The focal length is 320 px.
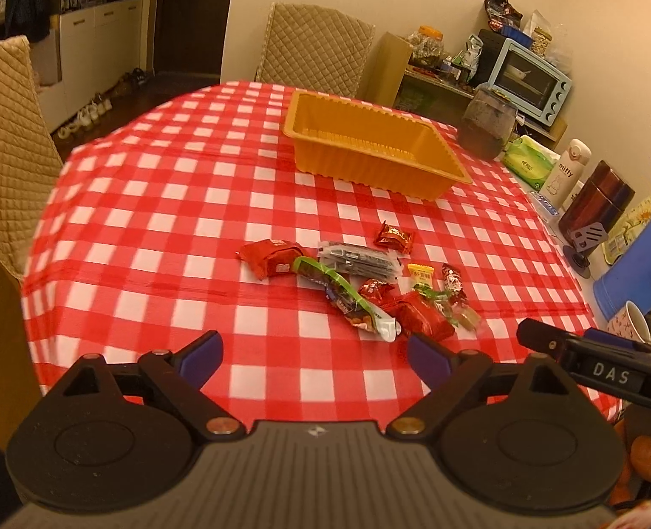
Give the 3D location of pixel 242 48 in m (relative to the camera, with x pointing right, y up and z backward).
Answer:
(-0.384, 1.021, -1.207)

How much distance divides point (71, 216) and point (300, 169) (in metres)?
0.312

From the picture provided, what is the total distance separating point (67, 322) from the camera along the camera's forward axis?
0.686 ft

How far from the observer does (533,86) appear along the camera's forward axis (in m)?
1.079

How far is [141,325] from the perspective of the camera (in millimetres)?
234

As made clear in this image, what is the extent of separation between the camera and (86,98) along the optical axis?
5.410 feet

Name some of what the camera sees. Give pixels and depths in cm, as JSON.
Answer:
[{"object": "orange plastic tray", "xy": [366, 171], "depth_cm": 42.0}, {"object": "red-checked tablecloth", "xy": [175, 226], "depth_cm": 31.6}]

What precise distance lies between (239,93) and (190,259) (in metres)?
0.472

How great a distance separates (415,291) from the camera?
32.3cm

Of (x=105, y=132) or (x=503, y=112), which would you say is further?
(x=105, y=132)

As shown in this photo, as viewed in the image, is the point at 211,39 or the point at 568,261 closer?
the point at 568,261

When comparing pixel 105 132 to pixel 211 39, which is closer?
pixel 105 132

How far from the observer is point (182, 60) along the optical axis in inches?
96.39

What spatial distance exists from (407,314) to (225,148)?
0.342 meters

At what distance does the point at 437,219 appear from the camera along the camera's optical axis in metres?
0.440

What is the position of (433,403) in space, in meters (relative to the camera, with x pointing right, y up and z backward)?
(0.026, -0.034, -0.069)

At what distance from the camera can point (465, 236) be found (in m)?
0.433

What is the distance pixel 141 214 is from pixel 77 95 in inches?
91.22
